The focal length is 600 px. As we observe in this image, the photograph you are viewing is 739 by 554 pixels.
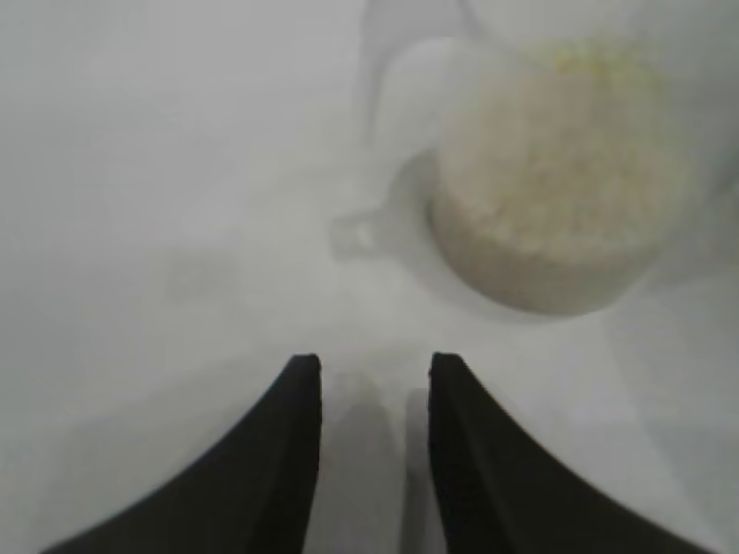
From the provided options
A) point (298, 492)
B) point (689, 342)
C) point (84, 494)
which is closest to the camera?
point (298, 492)

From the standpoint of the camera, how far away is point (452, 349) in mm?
155

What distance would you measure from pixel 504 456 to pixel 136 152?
15.3 cm

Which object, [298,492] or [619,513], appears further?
[298,492]

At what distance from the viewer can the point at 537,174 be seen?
5.48 inches

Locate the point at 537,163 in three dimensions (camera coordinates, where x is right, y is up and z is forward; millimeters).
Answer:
(38, 23, 140)

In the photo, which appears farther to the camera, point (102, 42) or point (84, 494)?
point (102, 42)

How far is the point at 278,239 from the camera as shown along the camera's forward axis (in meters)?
0.172

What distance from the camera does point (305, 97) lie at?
0.682ft

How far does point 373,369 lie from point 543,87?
82 millimetres

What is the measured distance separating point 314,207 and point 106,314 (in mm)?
64

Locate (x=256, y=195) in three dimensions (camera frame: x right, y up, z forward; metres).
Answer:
(-0.036, 0.020, 0.181)

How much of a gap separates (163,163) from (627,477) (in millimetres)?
155

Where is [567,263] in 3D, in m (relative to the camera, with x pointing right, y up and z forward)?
(0.045, -0.001, 0.140)

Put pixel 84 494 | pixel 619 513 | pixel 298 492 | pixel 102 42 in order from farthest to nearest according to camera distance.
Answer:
pixel 102 42, pixel 84 494, pixel 298 492, pixel 619 513

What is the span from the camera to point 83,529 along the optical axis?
0.126 meters

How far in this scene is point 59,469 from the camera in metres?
0.132

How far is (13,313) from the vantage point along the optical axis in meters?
0.154

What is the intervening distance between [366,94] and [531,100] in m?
0.079

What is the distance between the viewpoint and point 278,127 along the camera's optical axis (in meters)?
0.199

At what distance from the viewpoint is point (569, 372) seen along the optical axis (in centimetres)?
15.3

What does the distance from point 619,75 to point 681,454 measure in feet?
0.300

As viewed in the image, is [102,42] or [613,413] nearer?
[613,413]
